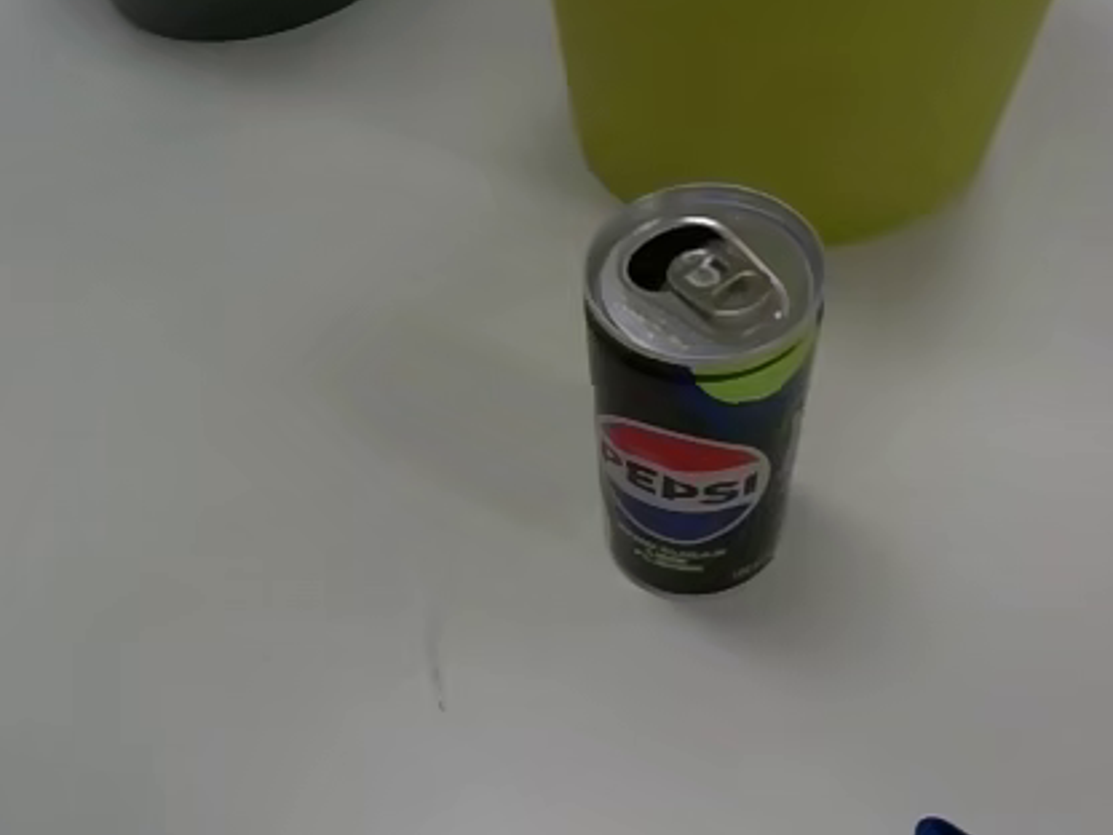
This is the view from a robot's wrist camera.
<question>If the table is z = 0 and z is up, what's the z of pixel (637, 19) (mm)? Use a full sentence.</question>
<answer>Relative to the table, the height of pixel (637, 19) is 80 mm.</answer>
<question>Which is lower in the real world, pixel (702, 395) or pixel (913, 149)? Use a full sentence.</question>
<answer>The one that's lower is pixel (913, 149).</answer>
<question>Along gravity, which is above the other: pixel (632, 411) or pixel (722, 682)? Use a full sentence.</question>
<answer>Of pixel (632, 411) and pixel (722, 682), pixel (632, 411) is higher.</answer>
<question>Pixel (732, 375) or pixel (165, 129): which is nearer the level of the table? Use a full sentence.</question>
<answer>The one that's lower is pixel (165, 129).</answer>
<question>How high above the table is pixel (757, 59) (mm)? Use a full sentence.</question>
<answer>Measured up from the table, pixel (757, 59) is at 76 mm.</answer>
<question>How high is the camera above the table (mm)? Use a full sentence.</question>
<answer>The camera is 256 mm above the table.</answer>
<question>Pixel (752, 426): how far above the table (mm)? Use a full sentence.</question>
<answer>Relative to the table, the height of pixel (752, 426) is 74 mm.</answer>
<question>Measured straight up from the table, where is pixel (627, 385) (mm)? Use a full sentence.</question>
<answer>Pixel (627, 385) is 83 mm above the table.</answer>
